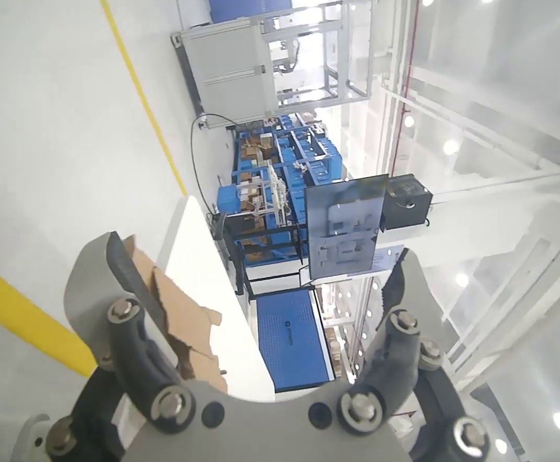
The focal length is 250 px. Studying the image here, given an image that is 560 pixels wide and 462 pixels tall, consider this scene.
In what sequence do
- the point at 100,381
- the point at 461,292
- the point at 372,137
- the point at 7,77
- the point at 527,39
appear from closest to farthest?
the point at 100,381
the point at 7,77
the point at 527,39
the point at 461,292
the point at 372,137

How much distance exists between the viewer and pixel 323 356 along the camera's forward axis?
11.258ft

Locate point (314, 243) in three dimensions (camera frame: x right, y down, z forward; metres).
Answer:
(0.395, 0.147, 2.926)

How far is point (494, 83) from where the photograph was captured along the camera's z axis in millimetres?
3756

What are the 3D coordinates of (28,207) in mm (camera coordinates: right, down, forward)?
(-754, -71, 684)

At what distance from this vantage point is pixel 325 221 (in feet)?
8.91

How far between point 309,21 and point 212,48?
4.331 feet

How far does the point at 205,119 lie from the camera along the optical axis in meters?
2.93

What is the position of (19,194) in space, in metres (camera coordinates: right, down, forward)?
(-0.762, -0.108, 0.663)

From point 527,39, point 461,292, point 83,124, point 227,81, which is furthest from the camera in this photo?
point 461,292

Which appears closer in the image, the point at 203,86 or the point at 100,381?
the point at 100,381

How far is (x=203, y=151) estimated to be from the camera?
2855 millimetres

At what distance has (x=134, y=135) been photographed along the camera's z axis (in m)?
1.39

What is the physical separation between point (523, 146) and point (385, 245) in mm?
2523

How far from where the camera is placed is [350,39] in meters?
2.96

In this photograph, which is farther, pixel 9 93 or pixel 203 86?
pixel 203 86

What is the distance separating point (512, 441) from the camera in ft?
12.66

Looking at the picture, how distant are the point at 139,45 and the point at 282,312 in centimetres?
365.3

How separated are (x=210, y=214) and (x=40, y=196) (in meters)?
1.96

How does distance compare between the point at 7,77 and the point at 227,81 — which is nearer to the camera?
the point at 7,77

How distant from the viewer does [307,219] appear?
8.828 ft

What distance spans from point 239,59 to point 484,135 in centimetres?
417.1

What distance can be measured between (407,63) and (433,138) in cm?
160.5
